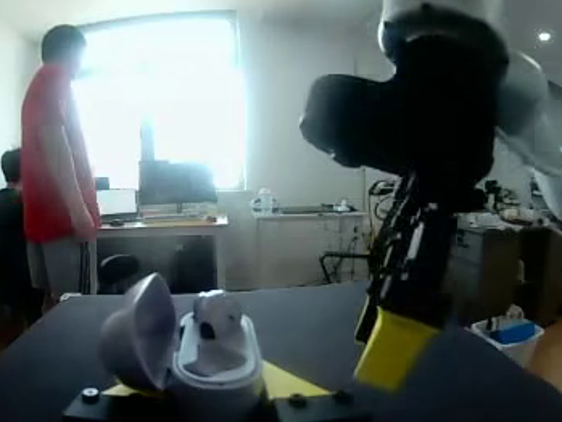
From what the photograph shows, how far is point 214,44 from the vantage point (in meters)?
2.682

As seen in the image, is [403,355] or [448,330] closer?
[403,355]

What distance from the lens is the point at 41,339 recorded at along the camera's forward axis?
38.0 centimetres

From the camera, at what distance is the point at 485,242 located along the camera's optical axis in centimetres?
149.0

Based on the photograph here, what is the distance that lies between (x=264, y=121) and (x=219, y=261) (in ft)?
4.300

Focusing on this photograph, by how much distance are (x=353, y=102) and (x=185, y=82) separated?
2.820 meters

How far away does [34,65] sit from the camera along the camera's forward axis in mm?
2417

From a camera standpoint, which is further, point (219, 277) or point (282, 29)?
point (282, 29)

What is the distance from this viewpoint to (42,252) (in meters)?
1.072

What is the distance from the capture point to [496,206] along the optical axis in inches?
85.76

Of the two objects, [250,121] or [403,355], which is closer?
[403,355]

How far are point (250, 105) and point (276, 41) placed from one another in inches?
26.46

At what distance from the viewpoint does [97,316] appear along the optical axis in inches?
19.31

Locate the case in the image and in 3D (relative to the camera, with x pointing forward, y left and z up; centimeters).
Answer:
[211, 382], at (8.1, 1.7, -4.6)

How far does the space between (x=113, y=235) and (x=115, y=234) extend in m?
0.016

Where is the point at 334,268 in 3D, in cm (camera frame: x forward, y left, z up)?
(241.5, -39.1, -40.5)

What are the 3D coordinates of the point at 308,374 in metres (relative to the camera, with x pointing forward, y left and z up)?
(0.351, -0.037, -0.182)

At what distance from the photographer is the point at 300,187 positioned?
2906 mm
